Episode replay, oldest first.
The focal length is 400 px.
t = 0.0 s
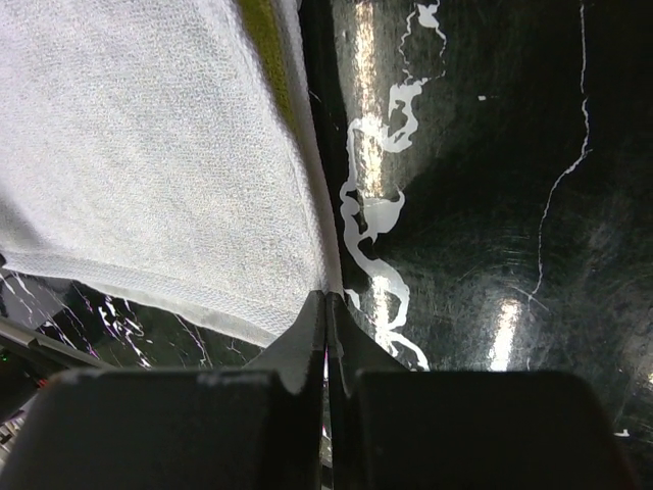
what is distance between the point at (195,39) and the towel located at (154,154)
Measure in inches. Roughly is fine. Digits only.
2
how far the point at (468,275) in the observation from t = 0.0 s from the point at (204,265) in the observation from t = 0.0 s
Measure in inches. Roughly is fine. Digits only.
5
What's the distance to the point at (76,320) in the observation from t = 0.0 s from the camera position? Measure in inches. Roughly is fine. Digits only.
13
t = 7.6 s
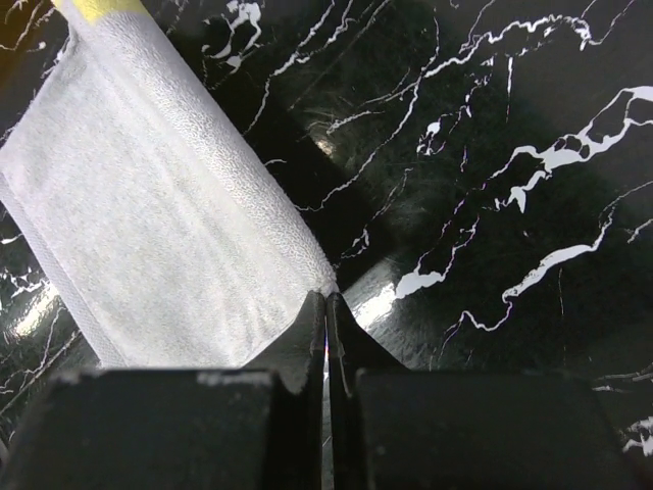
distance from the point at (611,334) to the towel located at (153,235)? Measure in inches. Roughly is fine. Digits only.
11
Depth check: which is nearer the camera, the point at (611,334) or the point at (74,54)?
point at (611,334)
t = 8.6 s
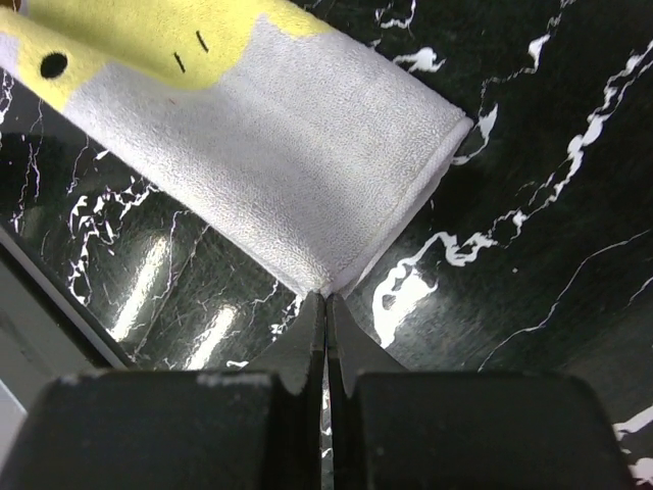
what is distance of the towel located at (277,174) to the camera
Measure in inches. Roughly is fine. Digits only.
7
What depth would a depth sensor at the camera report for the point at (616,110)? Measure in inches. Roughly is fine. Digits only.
6
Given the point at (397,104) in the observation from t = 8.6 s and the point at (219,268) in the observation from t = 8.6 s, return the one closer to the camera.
point at (397,104) in the observation from t = 8.6 s
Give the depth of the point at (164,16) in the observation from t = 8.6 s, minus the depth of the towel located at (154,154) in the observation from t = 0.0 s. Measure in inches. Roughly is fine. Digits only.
2
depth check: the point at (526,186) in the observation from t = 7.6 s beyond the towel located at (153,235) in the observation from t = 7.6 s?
no
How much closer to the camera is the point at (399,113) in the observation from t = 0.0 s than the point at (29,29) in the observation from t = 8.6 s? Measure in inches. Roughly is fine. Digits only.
3
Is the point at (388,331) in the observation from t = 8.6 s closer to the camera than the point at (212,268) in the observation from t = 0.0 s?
no
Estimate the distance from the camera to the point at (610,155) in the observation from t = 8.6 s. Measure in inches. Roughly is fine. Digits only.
6
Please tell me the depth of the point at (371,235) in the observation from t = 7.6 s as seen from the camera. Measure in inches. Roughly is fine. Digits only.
9
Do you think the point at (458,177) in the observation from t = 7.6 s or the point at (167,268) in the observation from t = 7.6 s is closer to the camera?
point at (458,177) in the observation from t = 7.6 s
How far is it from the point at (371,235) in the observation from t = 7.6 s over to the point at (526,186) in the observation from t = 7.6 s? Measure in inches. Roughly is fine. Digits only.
3
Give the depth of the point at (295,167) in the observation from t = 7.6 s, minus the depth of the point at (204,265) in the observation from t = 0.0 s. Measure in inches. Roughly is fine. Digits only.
2
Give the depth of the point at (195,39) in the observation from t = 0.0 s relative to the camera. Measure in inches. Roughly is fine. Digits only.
5
